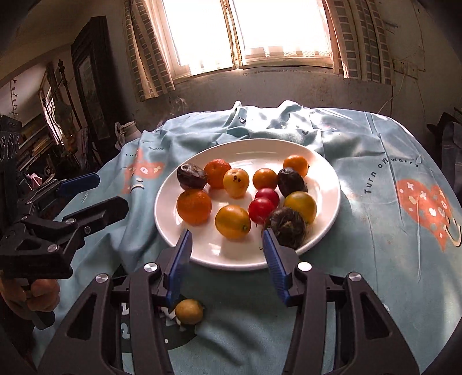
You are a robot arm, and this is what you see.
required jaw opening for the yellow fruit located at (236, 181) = 3 cm
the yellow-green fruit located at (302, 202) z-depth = 17 cm
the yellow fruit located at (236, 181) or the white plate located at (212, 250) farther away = the yellow fruit
